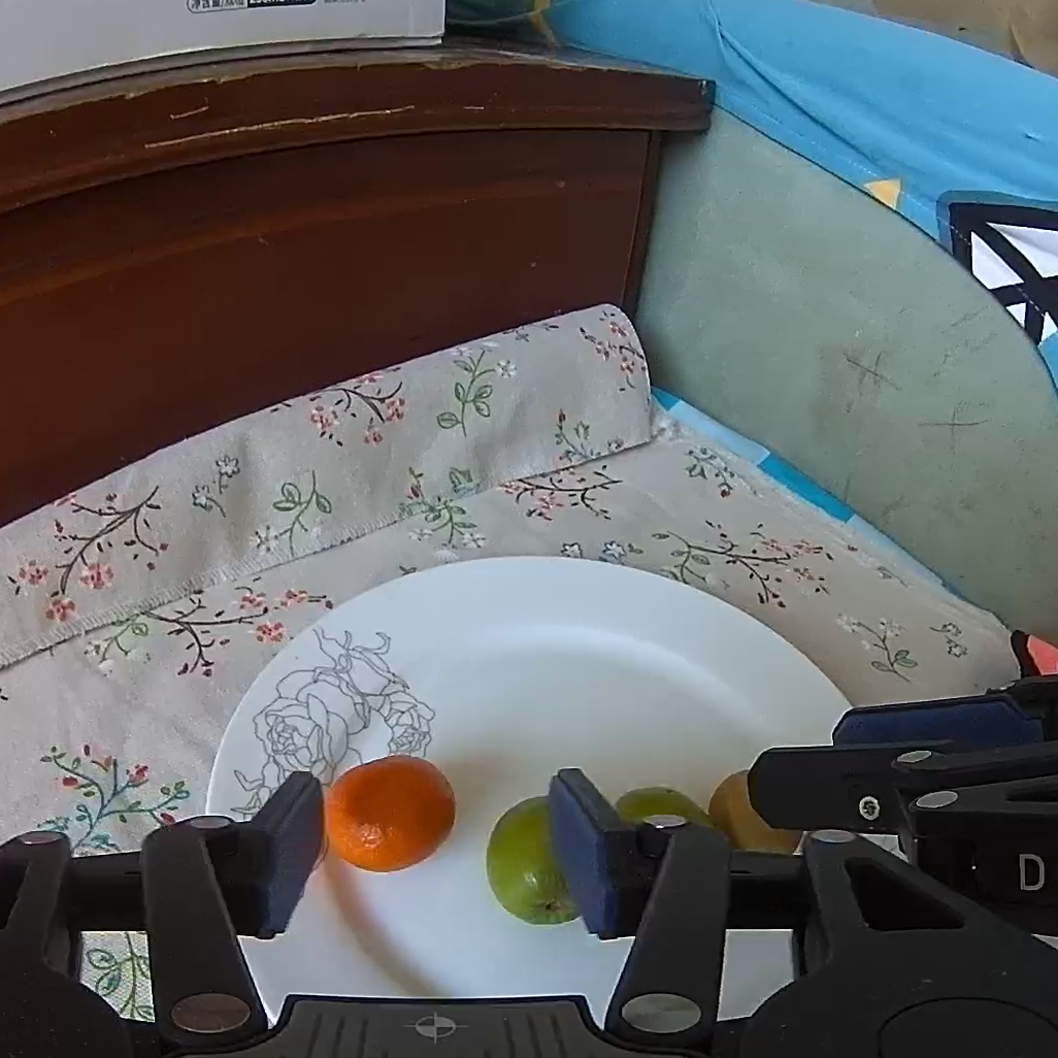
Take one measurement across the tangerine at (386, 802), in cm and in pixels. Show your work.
True size ≈ 2.8 cm
Endpoints: (376, 760), (403, 867)
Apparent size = √((403 − 376)² + (867 − 760)²) = 110 px
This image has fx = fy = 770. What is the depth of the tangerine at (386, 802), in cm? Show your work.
Depth = focal length × true size ÷ apparent size = 770 × 2.8 ÷ 110 = 19.6 cm
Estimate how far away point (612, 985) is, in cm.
17.4
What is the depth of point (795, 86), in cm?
27.3
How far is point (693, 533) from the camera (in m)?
0.324
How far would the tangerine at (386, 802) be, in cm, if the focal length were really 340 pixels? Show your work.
Depth = focal length × true size ÷ apparent size = 340 × 2.8 ÷ 110 = 8.7 cm
